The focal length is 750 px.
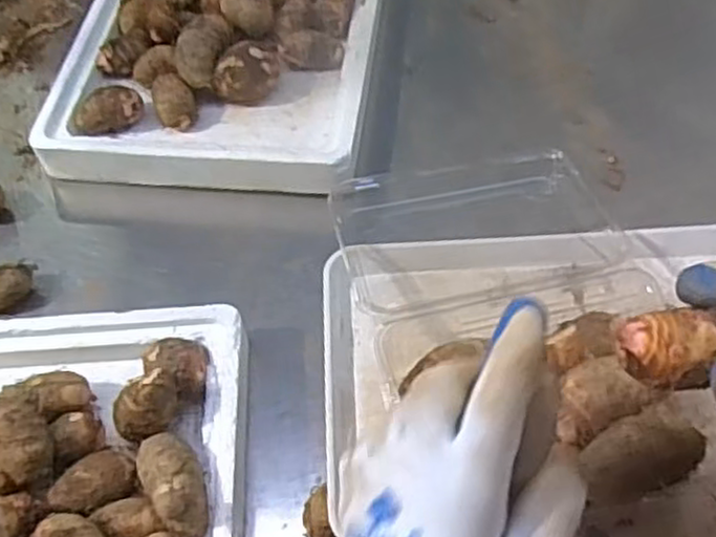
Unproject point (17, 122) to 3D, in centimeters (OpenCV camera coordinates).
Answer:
(-35.4, -15.3, 78.8)

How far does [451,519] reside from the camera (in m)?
0.267

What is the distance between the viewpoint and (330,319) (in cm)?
48.1

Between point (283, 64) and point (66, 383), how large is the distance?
0.392 m

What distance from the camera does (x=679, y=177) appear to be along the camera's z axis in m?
0.710

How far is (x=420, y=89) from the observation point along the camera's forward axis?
78.6 cm

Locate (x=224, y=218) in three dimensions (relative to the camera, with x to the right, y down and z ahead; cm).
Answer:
(-12.1, -4.6, 68.7)

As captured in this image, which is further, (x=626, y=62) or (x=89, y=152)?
(x=626, y=62)

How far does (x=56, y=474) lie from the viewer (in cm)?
52.2

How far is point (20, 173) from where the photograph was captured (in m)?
0.751

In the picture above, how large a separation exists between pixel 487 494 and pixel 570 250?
10.68 inches

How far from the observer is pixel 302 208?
2.225 ft

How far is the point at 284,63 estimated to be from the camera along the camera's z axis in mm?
778

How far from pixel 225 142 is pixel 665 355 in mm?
510

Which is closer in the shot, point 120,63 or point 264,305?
point 264,305

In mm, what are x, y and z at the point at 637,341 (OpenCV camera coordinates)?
(111, 29, 297)

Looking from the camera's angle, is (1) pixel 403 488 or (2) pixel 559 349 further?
(2) pixel 559 349

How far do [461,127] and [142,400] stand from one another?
410 millimetres

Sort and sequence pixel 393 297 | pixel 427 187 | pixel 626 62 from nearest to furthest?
pixel 393 297 → pixel 427 187 → pixel 626 62

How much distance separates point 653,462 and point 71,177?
59.9 centimetres

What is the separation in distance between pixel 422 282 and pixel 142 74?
0.418 metres

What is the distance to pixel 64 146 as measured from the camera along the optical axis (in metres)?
0.682

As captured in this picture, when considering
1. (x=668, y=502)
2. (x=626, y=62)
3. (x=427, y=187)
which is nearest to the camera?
(x=668, y=502)
